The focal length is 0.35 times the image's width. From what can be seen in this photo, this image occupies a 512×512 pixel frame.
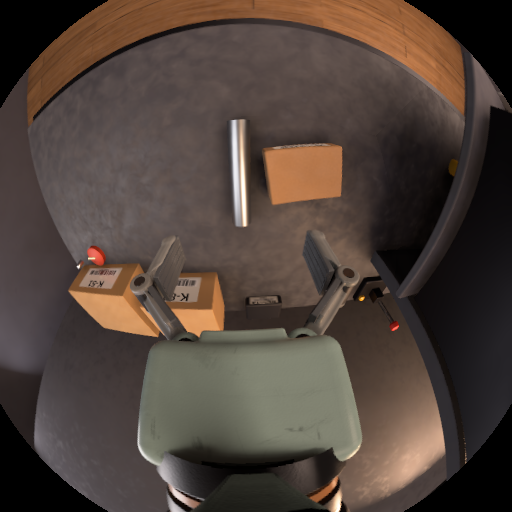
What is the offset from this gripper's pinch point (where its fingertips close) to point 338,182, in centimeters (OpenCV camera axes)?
(20.7, -16.7, 23.4)

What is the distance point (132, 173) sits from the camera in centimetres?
36.4

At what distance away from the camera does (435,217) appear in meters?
0.501

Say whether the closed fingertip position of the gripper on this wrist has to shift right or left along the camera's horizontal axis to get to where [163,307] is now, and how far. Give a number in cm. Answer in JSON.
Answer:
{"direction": "left", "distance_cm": 3.6}

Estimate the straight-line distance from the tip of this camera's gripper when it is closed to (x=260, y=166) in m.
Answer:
0.336

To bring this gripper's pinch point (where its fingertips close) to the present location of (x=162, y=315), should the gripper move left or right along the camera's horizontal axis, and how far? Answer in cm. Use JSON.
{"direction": "left", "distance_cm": 3.5}

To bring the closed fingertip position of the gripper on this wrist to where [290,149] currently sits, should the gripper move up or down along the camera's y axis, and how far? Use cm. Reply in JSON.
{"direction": "up", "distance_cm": 21.3}

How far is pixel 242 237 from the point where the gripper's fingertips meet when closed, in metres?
0.401

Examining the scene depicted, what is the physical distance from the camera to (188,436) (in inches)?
1.10

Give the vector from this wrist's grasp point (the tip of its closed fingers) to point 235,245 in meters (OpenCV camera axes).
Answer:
(-0.054, -0.024, 0.415)

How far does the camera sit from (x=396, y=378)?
23.61 inches

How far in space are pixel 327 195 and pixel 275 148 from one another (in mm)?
167

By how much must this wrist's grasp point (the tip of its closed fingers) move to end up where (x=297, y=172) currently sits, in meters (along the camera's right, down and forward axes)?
(0.101, -0.174, 0.219)

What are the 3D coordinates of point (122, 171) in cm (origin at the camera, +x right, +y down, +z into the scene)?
(-36.7, -23.3, 35.4)

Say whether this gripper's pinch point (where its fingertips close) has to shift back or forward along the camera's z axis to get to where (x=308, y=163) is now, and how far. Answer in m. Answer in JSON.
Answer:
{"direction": "forward", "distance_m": 0.205}

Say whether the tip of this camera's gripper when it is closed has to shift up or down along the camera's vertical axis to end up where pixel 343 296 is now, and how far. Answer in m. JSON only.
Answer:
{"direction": "down", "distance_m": 0.032}

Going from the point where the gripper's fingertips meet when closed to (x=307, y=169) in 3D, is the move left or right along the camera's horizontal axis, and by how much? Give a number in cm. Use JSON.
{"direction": "right", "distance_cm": 12.4}

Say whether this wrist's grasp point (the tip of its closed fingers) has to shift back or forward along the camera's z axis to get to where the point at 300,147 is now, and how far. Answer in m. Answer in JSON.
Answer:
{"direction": "forward", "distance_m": 0.184}

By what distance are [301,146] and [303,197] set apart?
0.121m

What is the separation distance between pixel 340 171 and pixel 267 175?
0.174m
